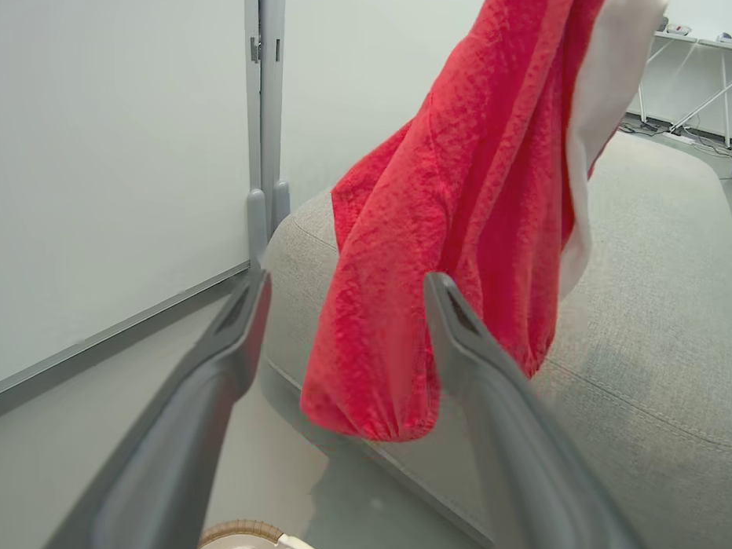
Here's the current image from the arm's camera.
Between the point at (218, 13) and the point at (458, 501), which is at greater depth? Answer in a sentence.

Of the two, the point at (218, 13) and the point at (458, 501), the farther is the point at (218, 13).

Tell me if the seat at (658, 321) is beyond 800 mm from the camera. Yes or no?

no

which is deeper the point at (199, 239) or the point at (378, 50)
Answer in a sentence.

Of the point at (199, 239) and the point at (378, 50), the more distant from the viewpoint is the point at (378, 50).

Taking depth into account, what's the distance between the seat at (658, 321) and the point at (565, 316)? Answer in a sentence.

The vector from the seat at (658, 321) to the point at (565, 316) has a length of 84 mm.

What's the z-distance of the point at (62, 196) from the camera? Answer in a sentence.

In camera coordinates, the point at (62, 196) has a depth of 463 mm.

